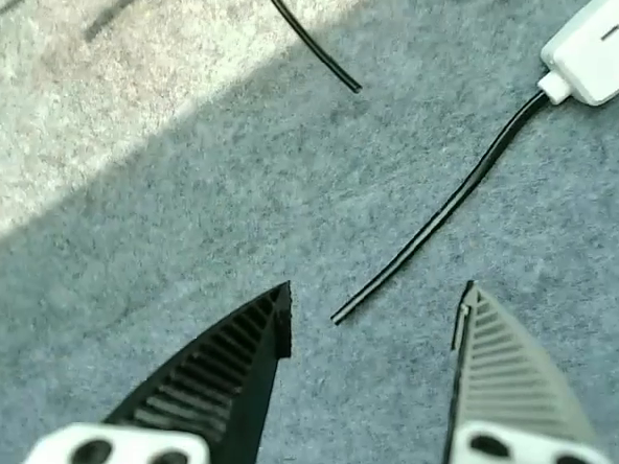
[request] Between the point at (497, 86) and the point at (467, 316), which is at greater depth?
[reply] That's the point at (497, 86).
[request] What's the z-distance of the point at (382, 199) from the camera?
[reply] Close to 0.210 m.
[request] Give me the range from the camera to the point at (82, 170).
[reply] It's about 0.222 m away.
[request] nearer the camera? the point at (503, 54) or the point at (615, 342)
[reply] Looks like the point at (503, 54).
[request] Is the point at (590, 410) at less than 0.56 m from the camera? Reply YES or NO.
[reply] YES
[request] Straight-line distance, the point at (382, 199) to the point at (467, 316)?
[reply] The distance is about 0.105 m.
